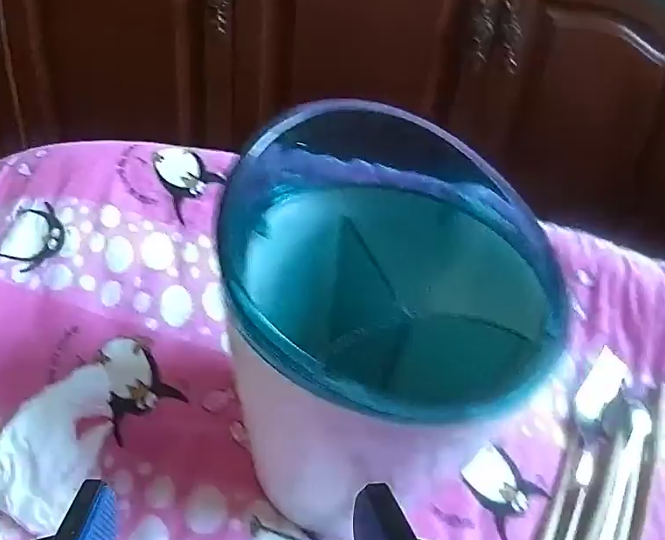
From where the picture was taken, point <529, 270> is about 19 cm away.
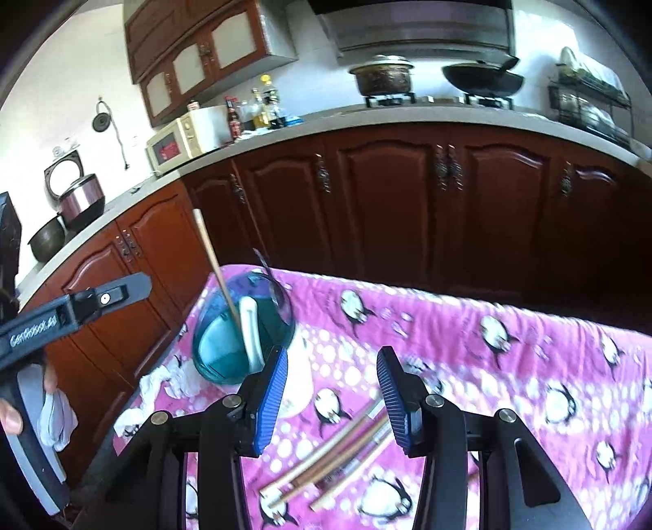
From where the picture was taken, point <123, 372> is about 83 cm away.
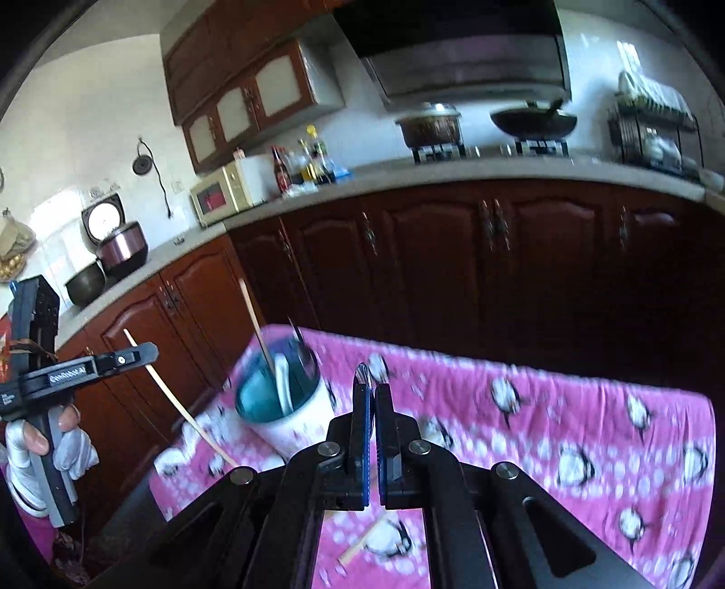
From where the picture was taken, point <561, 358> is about 85 cm away.
